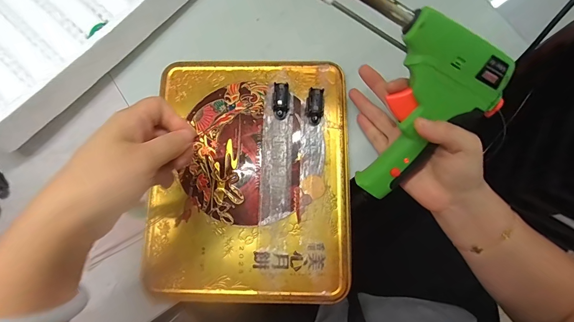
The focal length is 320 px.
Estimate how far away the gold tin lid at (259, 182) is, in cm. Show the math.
Edges: (245, 60), (245, 303)
Real size ≈ 23.7 cm
Size in pixels = 303 − 60 = 243 px
Distance from the camera = focal length × real size / size in pixels = 320 × 23.7 / 243 = 31.2 cm
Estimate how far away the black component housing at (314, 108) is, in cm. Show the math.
Edges: (316, 88), (313, 125)
Real size ≈ 3.7 cm
Size in pixels = √((316 − 313)² + (125 − 88)²) = 37 px
Distance from the camera = focal length × real size / size in pixels = 320 × 3.7 / 37 = 32.0 cm
